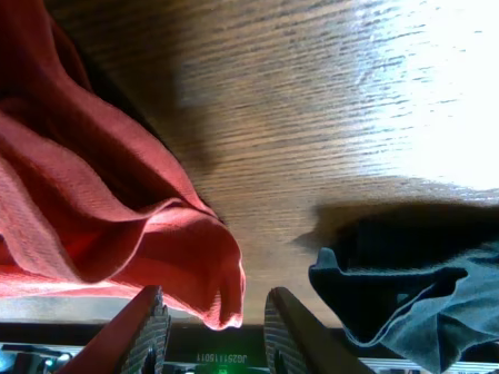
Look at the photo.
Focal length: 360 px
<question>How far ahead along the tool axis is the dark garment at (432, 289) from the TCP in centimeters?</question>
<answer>The forward distance from the fingertips along the gripper's axis to the dark garment at (432, 289) is 3.7 cm.</answer>
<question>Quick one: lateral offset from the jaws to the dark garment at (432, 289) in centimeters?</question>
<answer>Seen from the wrist camera, the dark garment at (432, 289) is offset from the fingertips by 8.6 cm to the right.</answer>
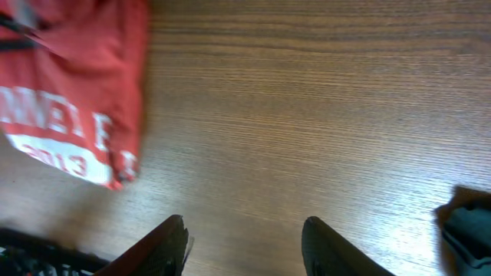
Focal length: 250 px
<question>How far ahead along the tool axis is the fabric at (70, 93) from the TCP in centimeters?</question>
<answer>The forward distance from the fingertips along the gripper's axis to the fabric at (70, 93) is 19.2 cm.</answer>
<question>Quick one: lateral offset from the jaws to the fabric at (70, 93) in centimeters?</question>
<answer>Seen from the wrist camera, the fabric at (70, 93) is offset from the fingertips by 19.0 cm to the left.</answer>
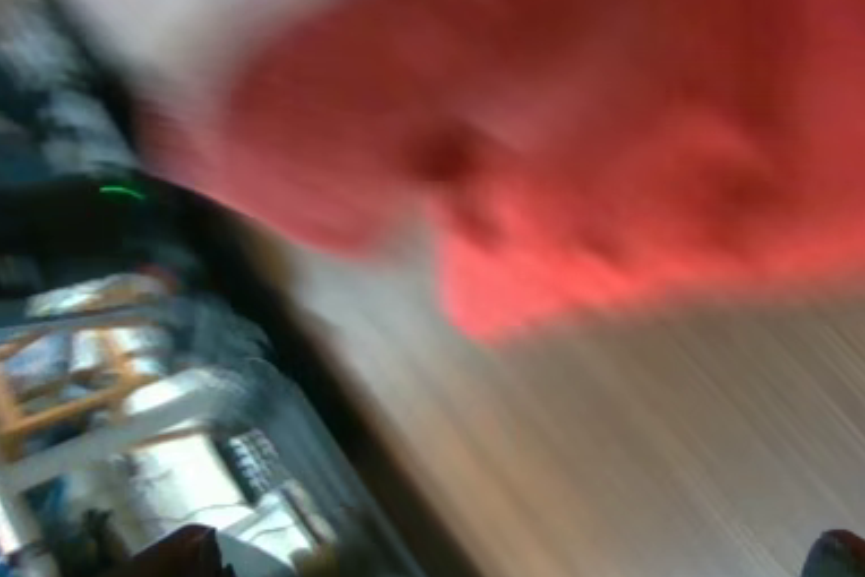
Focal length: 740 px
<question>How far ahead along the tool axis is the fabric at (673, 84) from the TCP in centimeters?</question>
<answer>The forward distance from the fingertips along the gripper's axis to the fabric at (673, 84) is 11.8 cm.</answer>
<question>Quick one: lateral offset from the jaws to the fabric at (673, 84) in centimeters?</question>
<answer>Seen from the wrist camera, the fabric at (673, 84) is offset from the fingertips by 3.9 cm to the right.</answer>
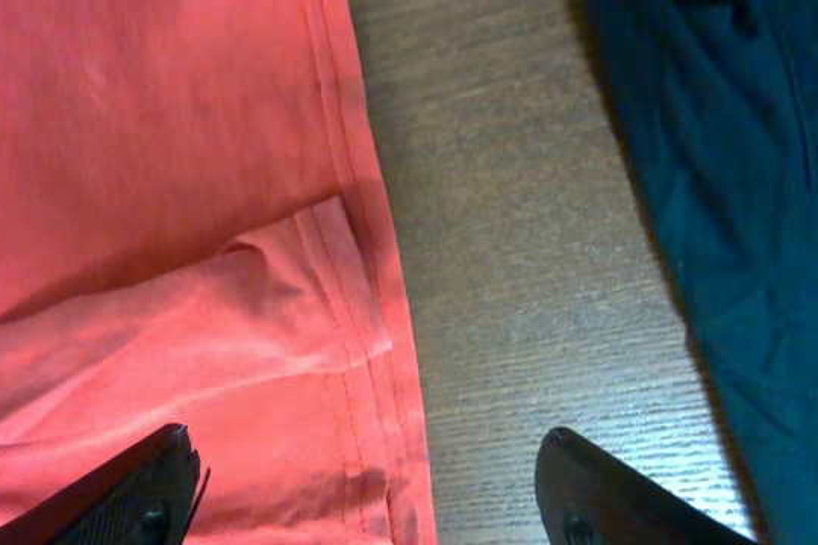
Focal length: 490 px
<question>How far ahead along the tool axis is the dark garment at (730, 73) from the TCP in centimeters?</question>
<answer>The forward distance from the fingertips along the gripper's axis to the dark garment is 7.4 cm.</answer>
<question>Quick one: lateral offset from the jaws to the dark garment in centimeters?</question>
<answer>Seen from the wrist camera, the dark garment is offset from the fingertips by 10.0 cm to the right.</answer>
